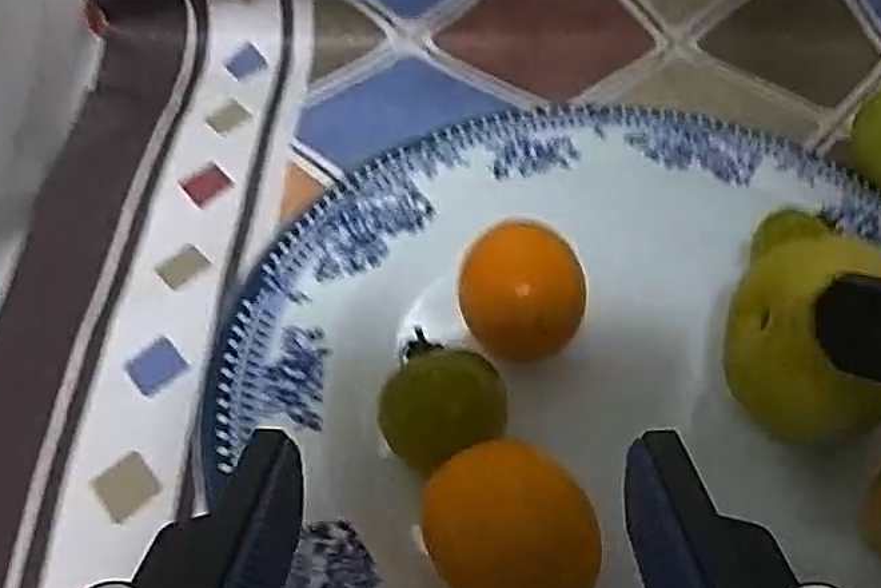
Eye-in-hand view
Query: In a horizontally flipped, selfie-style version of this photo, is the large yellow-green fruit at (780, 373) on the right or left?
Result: left
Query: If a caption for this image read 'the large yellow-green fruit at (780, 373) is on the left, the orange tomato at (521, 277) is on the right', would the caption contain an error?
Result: yes
